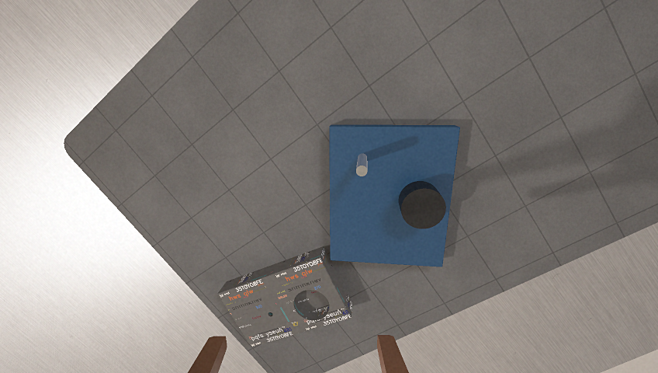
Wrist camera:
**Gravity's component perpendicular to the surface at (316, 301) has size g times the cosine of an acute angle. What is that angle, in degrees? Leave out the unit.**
0

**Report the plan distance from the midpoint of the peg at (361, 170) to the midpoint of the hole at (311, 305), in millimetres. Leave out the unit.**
127

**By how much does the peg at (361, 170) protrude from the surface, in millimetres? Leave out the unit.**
35

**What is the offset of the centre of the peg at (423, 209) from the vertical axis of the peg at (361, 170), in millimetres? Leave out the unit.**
50

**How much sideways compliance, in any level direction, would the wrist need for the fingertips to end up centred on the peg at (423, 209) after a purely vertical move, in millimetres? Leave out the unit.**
71

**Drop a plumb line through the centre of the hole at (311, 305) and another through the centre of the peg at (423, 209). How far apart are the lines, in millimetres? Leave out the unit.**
120

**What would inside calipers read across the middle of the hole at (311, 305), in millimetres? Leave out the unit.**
30

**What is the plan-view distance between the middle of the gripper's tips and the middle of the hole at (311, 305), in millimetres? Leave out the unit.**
62

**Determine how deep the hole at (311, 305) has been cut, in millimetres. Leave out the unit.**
10

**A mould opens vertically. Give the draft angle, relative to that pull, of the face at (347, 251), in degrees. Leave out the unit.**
90

